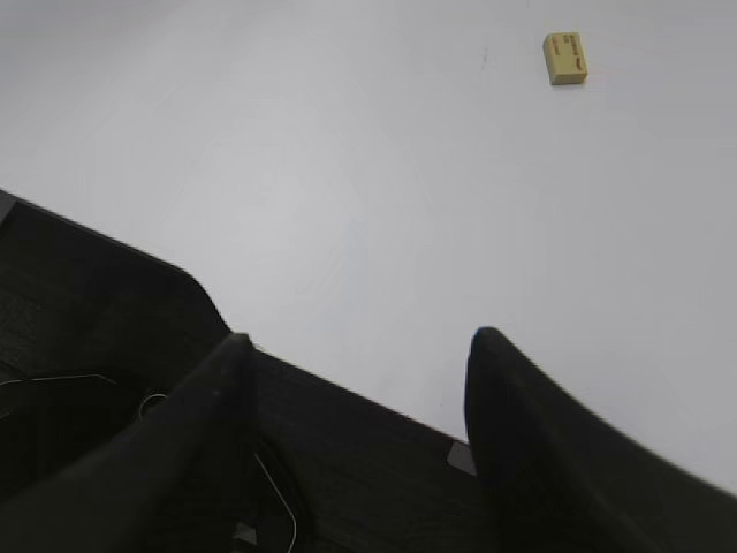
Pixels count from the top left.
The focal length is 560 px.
How much reach is still needed along the approach axis to get level with the yellow eraser near (564, 51)? 28.2 centimetres
Left or right of the claw is the yellow eraser near (564, 51)? Right
